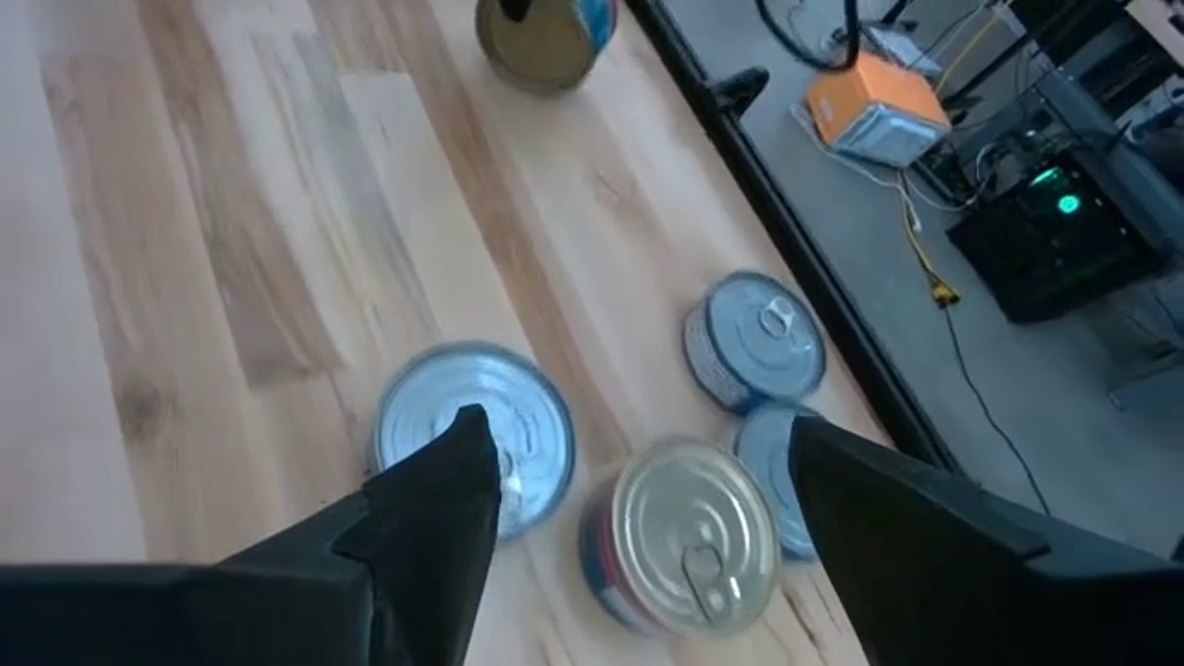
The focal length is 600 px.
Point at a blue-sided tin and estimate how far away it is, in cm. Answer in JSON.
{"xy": [544, 45], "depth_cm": 38.8}
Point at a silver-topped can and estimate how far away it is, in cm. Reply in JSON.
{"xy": [679, 557], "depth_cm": 25.4}
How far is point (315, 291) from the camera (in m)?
0.281
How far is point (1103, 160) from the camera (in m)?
2.147
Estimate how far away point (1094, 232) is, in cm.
215.6
